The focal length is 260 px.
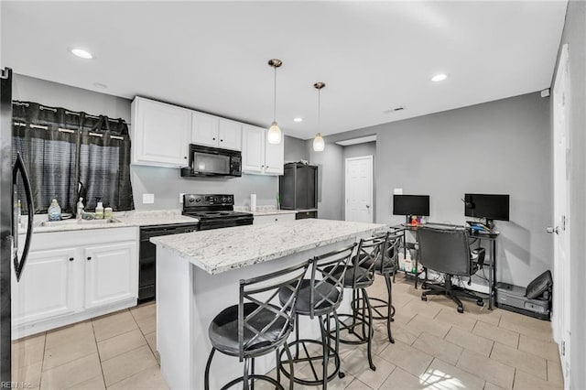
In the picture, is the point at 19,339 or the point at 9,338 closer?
the point at 9,338

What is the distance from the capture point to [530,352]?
2062 mm

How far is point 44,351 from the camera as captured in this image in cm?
203

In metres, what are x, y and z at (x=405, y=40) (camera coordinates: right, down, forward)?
(0.88, -1.22, 2.02)

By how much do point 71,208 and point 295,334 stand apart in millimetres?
2767

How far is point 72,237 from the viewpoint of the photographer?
7.81ft

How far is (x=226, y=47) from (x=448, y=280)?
11.4 feet

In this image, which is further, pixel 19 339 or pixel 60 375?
pixel 19 339

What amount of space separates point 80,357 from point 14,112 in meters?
2.42

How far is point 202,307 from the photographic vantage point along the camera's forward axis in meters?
1.42

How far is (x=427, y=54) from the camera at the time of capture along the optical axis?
2215 millimetres

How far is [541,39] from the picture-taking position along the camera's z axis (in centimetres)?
199

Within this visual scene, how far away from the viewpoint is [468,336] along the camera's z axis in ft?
7.58

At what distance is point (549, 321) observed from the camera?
2562mm

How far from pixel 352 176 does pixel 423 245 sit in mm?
2959

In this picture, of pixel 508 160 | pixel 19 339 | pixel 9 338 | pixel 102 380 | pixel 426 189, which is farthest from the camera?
pixel 426 189

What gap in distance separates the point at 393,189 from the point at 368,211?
1362mm

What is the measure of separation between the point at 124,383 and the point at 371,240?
191 cm

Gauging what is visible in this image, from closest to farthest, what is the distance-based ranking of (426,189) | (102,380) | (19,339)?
(102,380) → (19,339) → (426,189)

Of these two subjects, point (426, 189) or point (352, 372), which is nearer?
point (352, 372)

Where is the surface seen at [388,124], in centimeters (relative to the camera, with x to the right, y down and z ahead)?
(161, -118, 434)

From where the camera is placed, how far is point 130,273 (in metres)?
2.73

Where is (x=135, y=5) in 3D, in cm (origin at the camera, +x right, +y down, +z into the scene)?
(-102, -123, 167)
